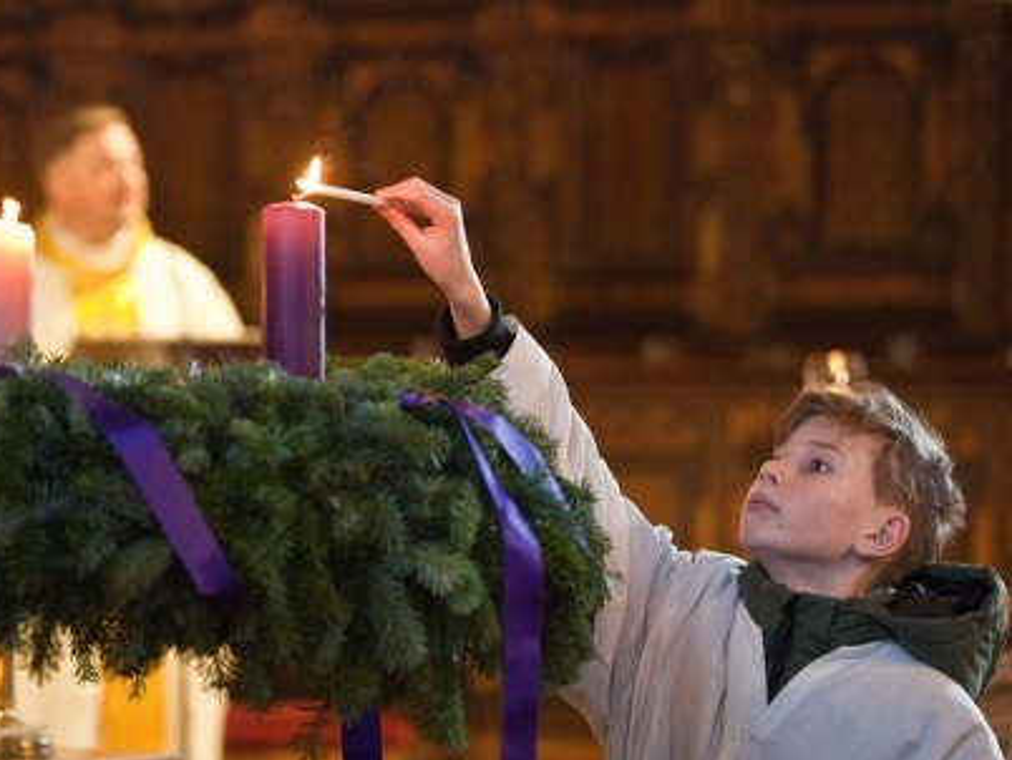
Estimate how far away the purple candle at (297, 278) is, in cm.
419.6
